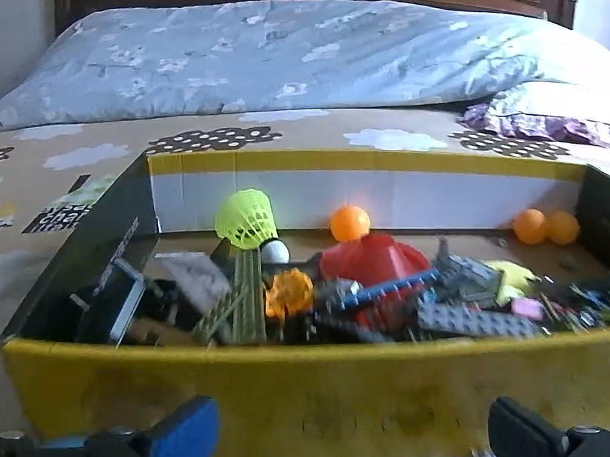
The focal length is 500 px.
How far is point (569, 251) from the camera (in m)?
0.54
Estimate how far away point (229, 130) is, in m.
0.99
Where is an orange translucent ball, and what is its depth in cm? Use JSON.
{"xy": [290, 292], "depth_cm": 26.4}
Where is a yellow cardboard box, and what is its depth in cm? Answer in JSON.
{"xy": [360, 390], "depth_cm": 23.1}
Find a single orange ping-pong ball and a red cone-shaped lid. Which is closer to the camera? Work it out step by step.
Single orange ping-pong ball: pixel (350, 222), depth ≈ 50.4 cm
Red cone-shaped lid: pixel (373, 262), depth ≈ 30.5 cm
Compare the depths: 30.5 < 50.4
Closer to the camera: red cone-shaped lid
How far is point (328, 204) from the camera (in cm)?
52.3
